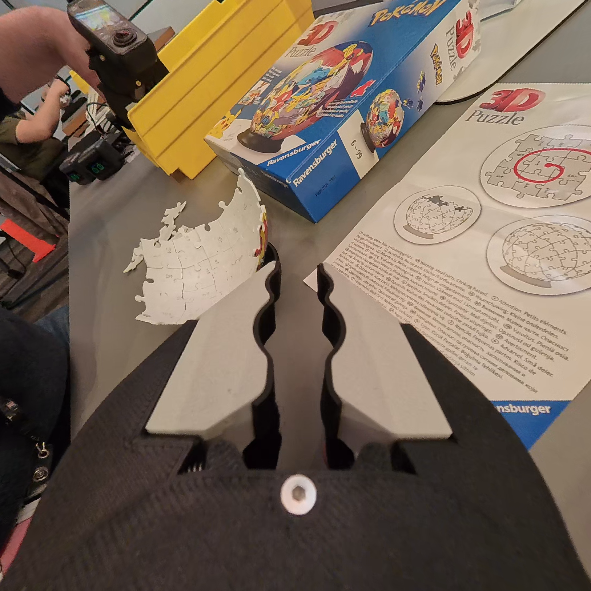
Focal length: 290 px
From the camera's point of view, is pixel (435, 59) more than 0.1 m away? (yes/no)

Yes

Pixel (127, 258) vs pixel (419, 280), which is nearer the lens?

Pixel (419, 280)

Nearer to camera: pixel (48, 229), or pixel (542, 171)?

Pixel (542, 171)

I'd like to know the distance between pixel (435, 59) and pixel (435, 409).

0.260 m

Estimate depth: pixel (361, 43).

0.246 m

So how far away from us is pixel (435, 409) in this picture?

0.068 m

